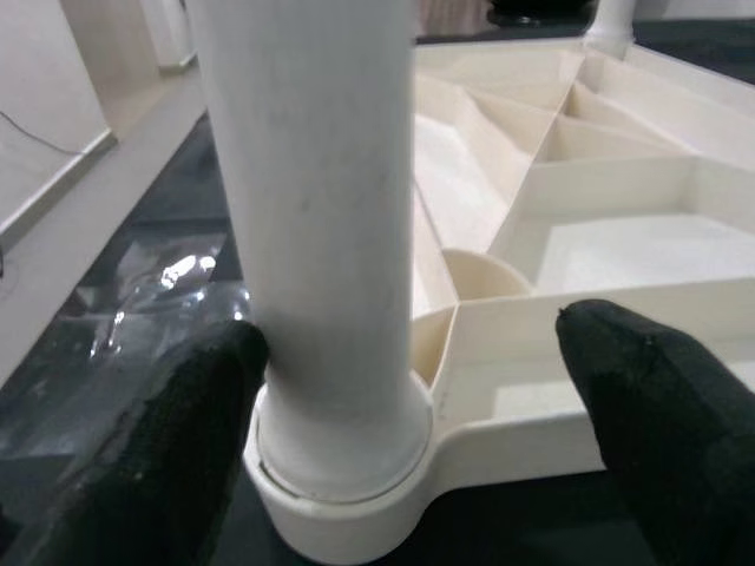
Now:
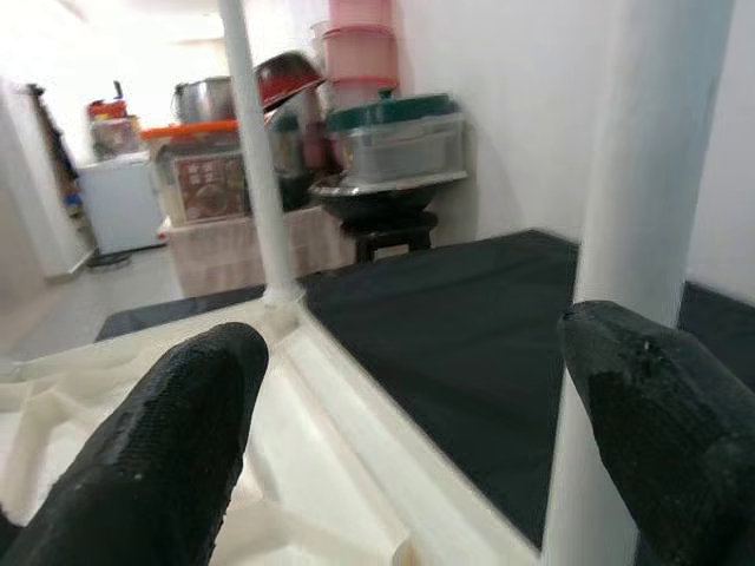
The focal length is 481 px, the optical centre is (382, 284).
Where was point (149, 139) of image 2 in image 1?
out of view
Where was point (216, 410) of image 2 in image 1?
on the gripper
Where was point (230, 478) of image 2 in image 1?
on the gripper
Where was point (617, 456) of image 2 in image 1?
on the gripper
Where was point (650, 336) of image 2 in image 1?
on the gripper
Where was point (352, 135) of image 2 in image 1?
out of view
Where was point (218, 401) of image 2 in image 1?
on the gripper
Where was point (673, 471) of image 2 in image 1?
on the gripper
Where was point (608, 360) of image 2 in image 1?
on the gripper
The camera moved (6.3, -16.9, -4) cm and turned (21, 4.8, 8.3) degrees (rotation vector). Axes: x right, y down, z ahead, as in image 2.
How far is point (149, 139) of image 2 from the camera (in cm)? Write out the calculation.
In image 1: out of view, so can't triangulate
Estimated depth ~ 124.7 cm
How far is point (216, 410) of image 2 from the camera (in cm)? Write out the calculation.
In image 1: it moves with the camera, so can't triangulate
Estimated depth ~ 7.6 cm
